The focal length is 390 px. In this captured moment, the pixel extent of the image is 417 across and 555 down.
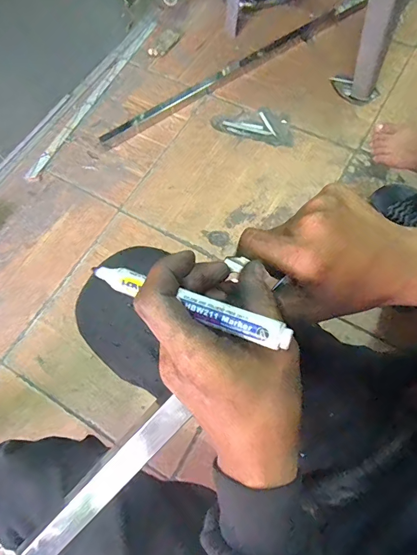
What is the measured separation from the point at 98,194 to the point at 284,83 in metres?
0.579

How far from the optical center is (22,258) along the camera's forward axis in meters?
0.855

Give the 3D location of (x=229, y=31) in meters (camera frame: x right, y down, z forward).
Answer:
(0.063, -0.720, 1.131)

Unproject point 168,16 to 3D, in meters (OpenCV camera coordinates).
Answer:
(-0.118, -0.777, 1.151)

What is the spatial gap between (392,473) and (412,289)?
0.158 metres

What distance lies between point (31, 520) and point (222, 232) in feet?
2.011

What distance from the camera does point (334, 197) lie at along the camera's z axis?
0.257m

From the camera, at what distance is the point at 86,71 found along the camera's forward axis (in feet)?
3.544

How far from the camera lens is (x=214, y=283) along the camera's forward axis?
0.845ft

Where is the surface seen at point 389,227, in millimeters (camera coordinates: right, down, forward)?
(122, -34, 262)

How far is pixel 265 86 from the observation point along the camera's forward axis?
1.036 meters

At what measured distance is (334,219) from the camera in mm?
241

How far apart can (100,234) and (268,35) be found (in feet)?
2.716

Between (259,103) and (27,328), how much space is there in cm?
77.9

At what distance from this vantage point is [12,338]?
0.779 metres

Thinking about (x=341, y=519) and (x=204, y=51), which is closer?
(x=341, y=519)

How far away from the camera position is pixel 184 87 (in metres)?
1.038

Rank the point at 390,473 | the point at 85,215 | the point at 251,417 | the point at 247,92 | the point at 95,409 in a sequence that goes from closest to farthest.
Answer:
the point at 251,417 < the point at 390,473 < the point at 95,409 < the point at 85,215 < the point at 247,92

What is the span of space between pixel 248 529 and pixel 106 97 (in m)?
1.073

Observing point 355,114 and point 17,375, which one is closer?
point 17,375

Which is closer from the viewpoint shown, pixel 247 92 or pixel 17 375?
pixel 17 375

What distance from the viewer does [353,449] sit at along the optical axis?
1.137ft

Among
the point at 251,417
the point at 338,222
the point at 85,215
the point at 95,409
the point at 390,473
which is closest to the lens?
the point at 251,417
